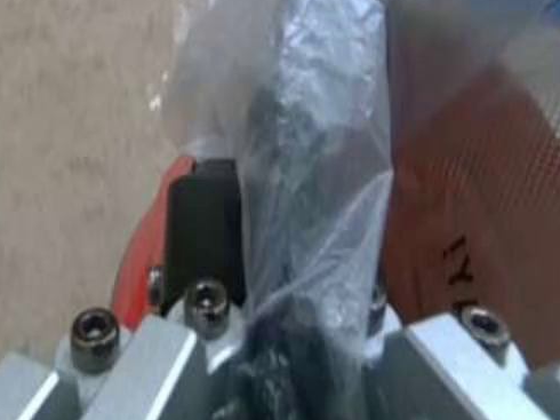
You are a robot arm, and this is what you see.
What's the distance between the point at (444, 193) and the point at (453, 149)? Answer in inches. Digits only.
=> 0.6
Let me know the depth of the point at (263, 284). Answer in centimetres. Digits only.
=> 9.9
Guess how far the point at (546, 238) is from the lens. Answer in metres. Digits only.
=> 0.228
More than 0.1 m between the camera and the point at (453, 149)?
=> Yes.
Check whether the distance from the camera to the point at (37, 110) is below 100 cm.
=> Yes.
